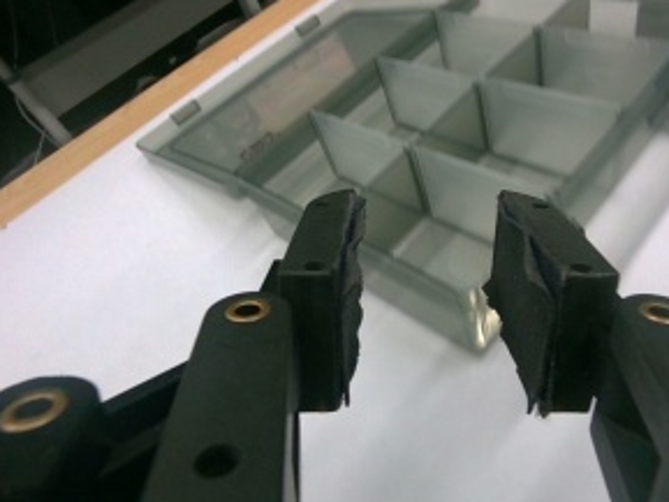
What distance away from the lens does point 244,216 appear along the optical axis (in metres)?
0.275

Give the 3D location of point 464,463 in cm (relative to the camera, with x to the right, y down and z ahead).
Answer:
(4.1, 6.8, 15.5)

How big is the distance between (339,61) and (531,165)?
176 mm

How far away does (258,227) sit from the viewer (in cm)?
26.5

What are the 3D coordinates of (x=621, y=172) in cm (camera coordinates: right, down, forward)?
(12.0, -3.3, 19.7)

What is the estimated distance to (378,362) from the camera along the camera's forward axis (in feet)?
0.623

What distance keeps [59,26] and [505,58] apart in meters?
1.769

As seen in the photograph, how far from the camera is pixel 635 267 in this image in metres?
0.178

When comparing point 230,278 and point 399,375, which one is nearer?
point 399,375

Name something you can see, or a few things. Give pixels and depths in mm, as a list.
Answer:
- box (549, 126): 202 mm

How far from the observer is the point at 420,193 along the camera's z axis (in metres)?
0.214

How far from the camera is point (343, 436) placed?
6.91 inches

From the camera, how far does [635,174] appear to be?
206 mm

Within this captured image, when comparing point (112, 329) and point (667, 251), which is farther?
point (112, 329)

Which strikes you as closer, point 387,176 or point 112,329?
point 387,176

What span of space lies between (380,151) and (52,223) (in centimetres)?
22.7

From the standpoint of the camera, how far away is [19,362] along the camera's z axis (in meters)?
0.255

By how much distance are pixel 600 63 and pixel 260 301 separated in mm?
214
